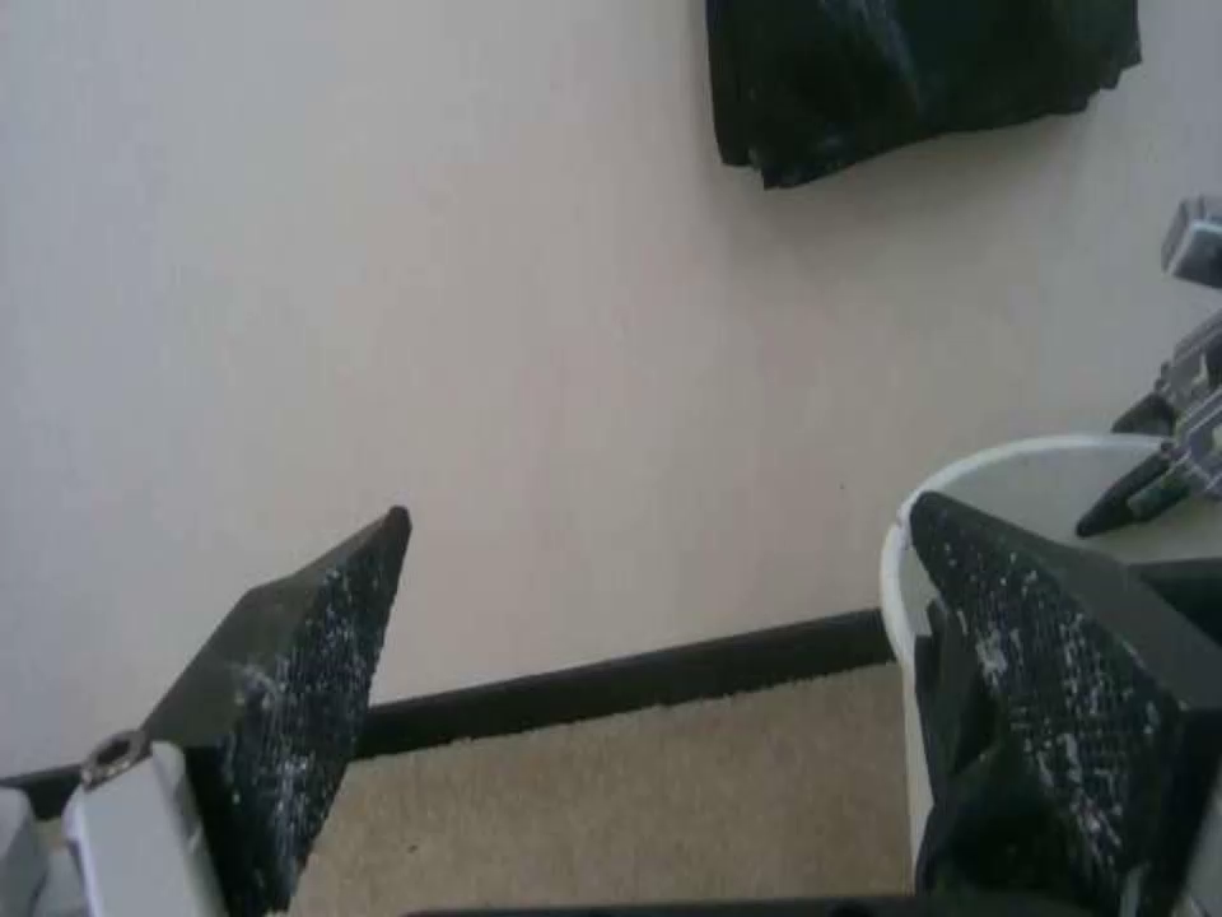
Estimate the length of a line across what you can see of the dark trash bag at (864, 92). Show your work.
Physical size: about 27.7 cm
Opposite edges: (713, 92), (1095, 92)
Size in the image = 1095 - 713 = 382 px
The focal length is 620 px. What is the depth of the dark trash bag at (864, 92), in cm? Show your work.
Distance from the camera = focal length * physical size / size in the image = 620 * 27.7 / 382 = 45.0 cm
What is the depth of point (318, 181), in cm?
49.2
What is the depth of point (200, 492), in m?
0.59
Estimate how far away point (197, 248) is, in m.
0.51
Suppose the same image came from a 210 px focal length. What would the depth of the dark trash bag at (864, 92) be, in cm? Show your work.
Distance from the camera = focal length * physical size / size in the image = 210 * 27.7 / 382 = 15.2 cm
